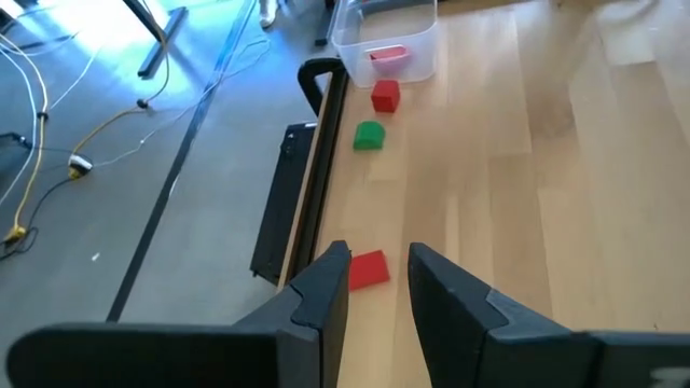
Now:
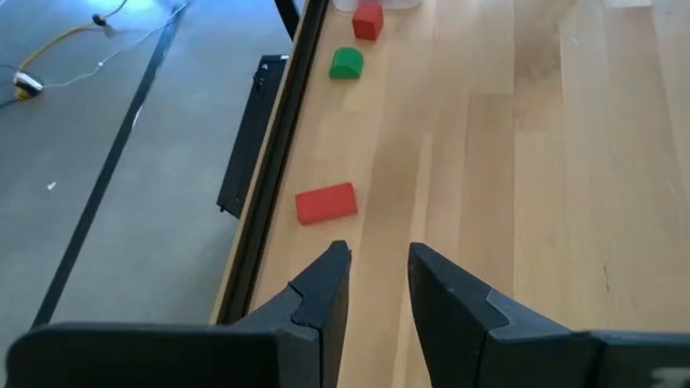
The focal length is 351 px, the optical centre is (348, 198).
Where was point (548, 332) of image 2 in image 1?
on the gripper
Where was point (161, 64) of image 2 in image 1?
[195, 136]
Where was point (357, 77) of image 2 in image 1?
[379, 147]
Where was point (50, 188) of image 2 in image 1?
[94, 259]
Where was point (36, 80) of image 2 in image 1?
[86, 160]
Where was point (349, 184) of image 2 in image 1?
[380, 252]
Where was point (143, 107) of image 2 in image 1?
[179, 177]
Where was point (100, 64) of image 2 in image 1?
[142, 141]
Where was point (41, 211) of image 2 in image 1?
[85, 282]
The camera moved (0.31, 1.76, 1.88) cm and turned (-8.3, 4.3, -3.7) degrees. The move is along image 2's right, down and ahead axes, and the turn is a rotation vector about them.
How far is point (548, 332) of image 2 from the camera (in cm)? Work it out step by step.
In image 1: it moves with the camera, so can't triangulate
Depth ≈ 5.7 cm
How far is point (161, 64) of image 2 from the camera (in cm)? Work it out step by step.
In image 1: (195, 136)
Lens distortion: small
Corrected for the turn = (195, 136) rotated by (8.3, -4.3, 3.7) degrees = (162, 67)
Parallax in y = 67 - 64 = 3 px, too small to triangulate
Depth ≈ 179.5 cm
